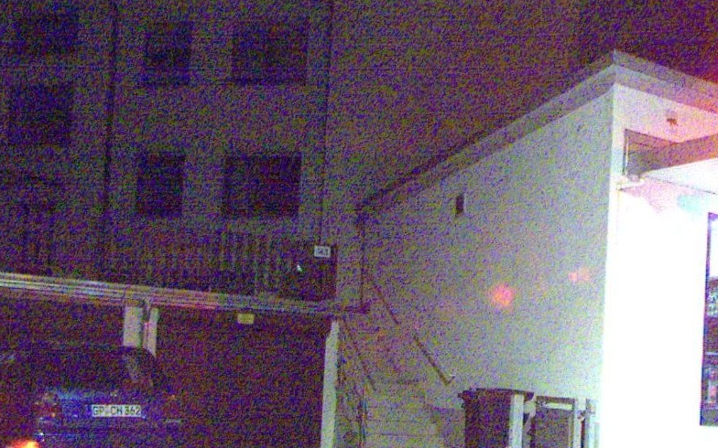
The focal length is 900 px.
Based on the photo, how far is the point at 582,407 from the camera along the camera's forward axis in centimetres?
882

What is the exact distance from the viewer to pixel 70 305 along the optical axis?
1229 cm

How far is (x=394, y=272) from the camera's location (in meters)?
14.9

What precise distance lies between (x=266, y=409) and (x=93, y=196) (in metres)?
7.91

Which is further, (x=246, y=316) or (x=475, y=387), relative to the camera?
(x=246, y=316)

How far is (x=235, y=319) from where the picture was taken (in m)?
13.2

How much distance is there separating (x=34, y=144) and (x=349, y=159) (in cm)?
695

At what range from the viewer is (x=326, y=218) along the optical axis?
17.8m

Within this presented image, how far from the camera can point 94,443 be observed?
7.70m

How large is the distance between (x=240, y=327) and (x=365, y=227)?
4098mm

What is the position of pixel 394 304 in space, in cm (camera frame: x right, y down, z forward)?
(57, 127, 1477)

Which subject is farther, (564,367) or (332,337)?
(332,337)

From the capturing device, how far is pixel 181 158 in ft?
62.6

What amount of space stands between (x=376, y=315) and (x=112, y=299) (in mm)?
4939

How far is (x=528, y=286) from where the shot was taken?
34.4 feet

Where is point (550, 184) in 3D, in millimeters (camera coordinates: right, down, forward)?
(2111, -398, 10274)

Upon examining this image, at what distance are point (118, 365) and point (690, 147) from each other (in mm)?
5619

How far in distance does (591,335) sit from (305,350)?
5.52 meters

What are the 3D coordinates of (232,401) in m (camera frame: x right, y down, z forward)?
(-1.87, 2.52, 13.03)

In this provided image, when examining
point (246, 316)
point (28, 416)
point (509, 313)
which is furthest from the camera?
point (246, 316)

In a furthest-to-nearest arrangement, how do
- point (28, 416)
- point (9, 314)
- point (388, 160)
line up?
point (388, 160) > point (9, 314) > point (28, 416)

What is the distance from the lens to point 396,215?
1514 centimetres

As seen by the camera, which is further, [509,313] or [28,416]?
[509,313]
